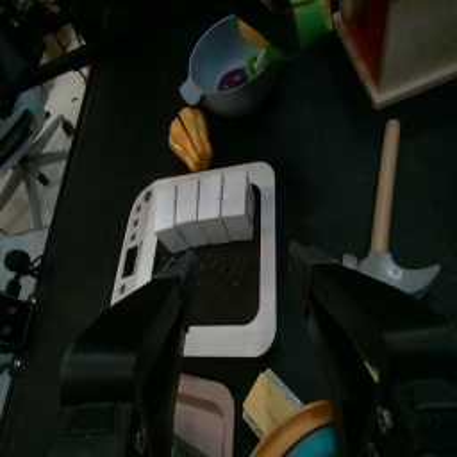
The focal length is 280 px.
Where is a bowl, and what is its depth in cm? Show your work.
Location: (222, 50)
Edge pixels: (196, 44), (258, 106)
Size in the image = sqrt((258 - 196)^2 + (106 - 44)^2) = 88 px
Actual size ≈ 11.4 cm
Depth = focal length * actual size / size in the image = 280 * 11.4 / 88 = 36.3 cm
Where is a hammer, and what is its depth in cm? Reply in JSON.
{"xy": [379, 265], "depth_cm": 23.3}
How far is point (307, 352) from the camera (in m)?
0.235
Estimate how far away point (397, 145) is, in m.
0.277
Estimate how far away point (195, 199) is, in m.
0.261
